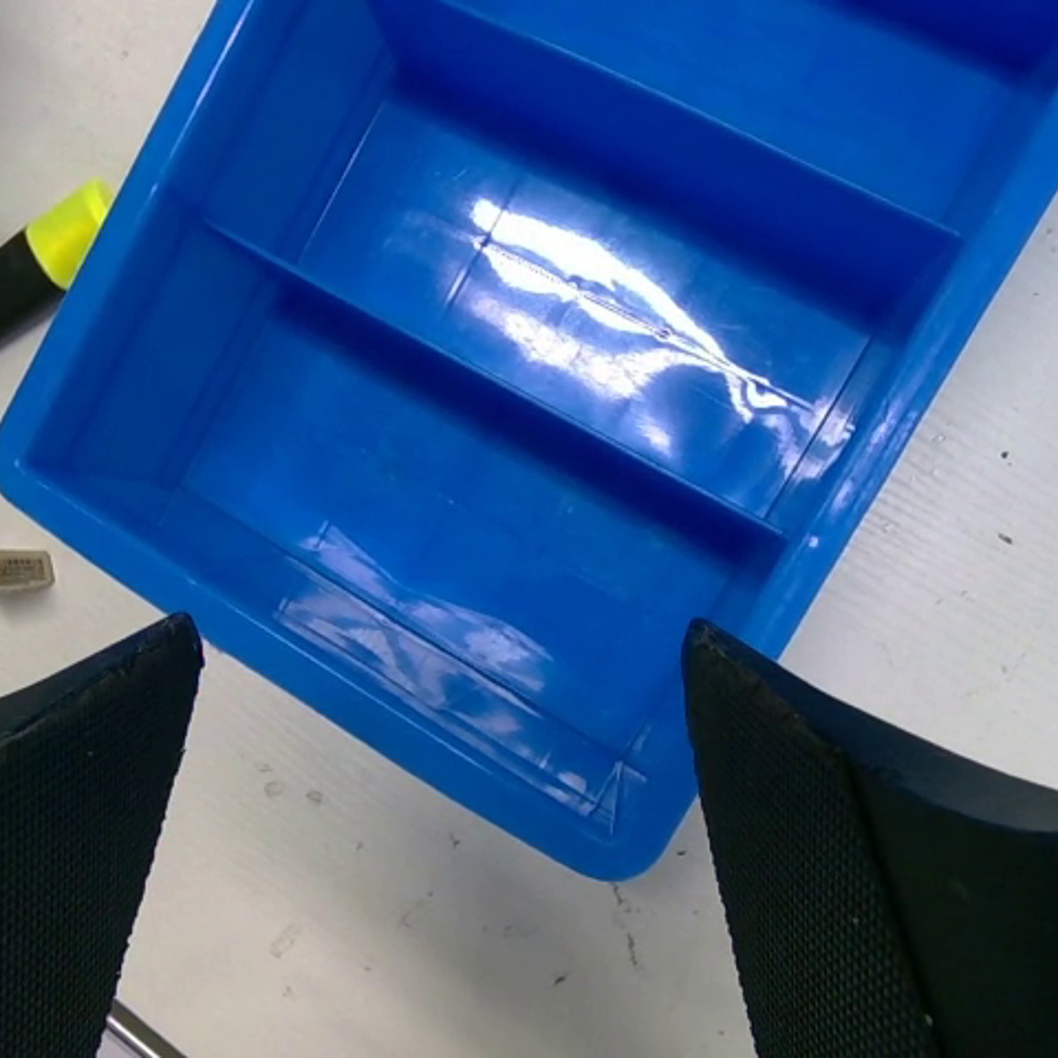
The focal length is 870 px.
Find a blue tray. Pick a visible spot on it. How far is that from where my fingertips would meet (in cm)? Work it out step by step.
Where the fingertips would meet: at (438, 638), depth ≈ 14.9 cm
Blue tray: at (501, 340), depth ≈ 28.3 cm
Ahead = object depth − fingertip depth = 28.3 − 14.9 = 13.4 cm
Right of the fingertips ≈ 1.5 cm
Down from the fingertips ≈ -8.3 cm
Distance = √(ahead² + right² + down²) = √(13.4² + 1.5² + (-8.3)²) = 15.8 cm
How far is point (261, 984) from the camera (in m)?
0.30
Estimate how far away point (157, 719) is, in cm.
13.0
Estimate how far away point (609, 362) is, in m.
0.28
